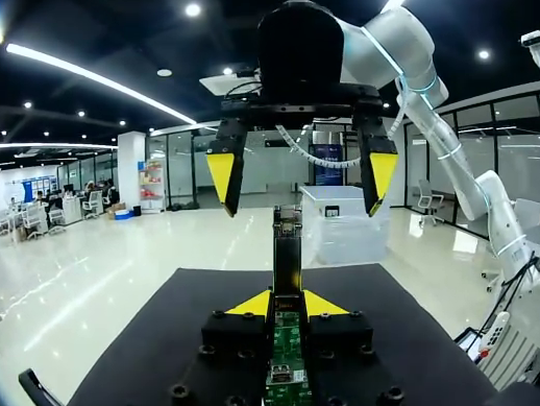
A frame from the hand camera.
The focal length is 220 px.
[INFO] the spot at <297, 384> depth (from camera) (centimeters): 13.5
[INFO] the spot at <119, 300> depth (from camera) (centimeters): 159.6
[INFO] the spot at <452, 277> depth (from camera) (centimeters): 159.6
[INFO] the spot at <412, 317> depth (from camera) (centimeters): 36.2
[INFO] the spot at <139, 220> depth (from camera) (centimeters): 476.6
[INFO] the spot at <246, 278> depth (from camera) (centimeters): 63.3
